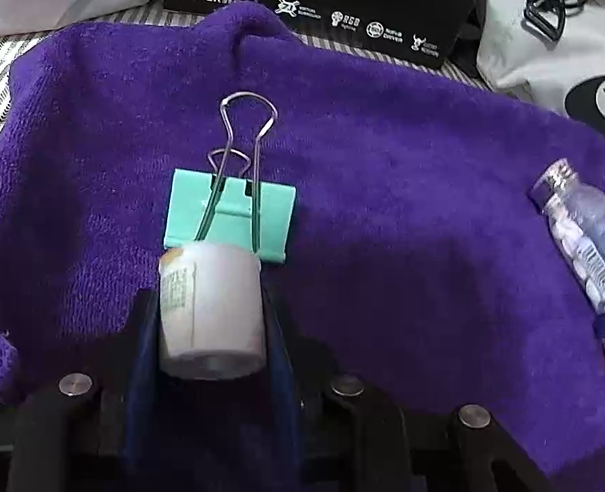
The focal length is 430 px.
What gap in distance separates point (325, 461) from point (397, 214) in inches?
5.03

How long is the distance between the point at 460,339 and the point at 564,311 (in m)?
0.076

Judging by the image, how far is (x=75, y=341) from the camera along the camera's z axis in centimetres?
10.8

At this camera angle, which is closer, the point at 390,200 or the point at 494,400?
the point at 494,400

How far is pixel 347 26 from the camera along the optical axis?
0.260 m

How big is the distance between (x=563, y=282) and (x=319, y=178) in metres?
0.142

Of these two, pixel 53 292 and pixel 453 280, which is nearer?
pixel 53 292

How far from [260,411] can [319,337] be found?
3.2 cm

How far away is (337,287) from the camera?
0.150 metres

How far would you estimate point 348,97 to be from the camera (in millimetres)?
191

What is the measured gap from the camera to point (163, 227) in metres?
0.141

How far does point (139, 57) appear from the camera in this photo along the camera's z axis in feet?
0.491

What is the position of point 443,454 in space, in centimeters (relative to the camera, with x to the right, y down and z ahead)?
(2.9, 4.1, 7.3)

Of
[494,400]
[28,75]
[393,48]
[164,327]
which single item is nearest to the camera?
[164,327]

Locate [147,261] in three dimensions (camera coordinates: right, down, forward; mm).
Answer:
(-50, 6, 132)

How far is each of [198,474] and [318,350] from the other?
49 millimetres

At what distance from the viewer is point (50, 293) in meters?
0.109

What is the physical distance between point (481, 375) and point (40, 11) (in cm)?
27.3

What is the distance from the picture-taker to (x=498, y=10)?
0.847ft

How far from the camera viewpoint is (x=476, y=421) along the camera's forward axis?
0.075 meters

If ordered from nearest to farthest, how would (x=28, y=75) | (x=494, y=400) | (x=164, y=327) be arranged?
1. (x=164, y=327)
2. (x=28, y=75)
3. (x=494, y=400)

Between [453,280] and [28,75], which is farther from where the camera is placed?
[453,280]

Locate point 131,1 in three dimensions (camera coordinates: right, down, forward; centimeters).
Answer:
(-10.1, -15.2, 21.6)
